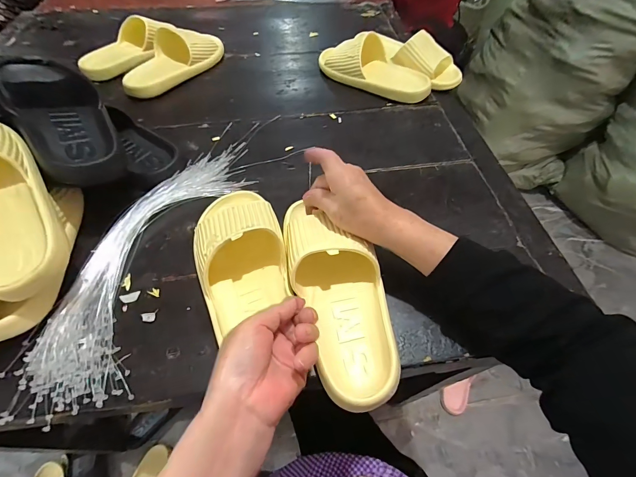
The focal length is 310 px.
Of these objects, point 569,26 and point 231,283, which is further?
point 569,26

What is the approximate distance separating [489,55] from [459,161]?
1.408m

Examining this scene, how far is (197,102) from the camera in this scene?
641 mm

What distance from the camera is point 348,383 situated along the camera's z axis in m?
0.285

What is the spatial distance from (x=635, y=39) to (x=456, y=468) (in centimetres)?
165.5

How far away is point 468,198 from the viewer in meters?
0.449

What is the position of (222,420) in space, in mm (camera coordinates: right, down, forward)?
(-64, 124, 209)

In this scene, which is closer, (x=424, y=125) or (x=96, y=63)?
(x=424, y=125)

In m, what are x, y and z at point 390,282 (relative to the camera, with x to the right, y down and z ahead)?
(0.085, 0.053, 0.364)

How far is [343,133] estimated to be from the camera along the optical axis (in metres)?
0.545

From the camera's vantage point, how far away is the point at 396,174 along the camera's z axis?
1.598ft

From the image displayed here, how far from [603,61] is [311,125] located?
1.394m

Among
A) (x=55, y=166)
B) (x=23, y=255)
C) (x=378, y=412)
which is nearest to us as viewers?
(x=23, y=255)

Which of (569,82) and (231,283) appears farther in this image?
(569,82)

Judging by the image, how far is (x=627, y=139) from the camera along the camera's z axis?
127.8 cm

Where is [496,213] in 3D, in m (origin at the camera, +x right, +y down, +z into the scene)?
(0.252, -0.035, 0.437)

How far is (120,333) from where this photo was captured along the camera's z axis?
0.330 meters

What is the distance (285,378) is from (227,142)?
410mm

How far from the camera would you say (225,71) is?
2.260 ft

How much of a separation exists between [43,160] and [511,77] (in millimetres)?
1724

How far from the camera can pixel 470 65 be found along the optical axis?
1677mm

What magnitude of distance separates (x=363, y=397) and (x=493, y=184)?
36.9cm

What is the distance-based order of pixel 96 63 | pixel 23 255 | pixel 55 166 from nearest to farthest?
pixel 23 255, pixel 55 166, pixel 96 63
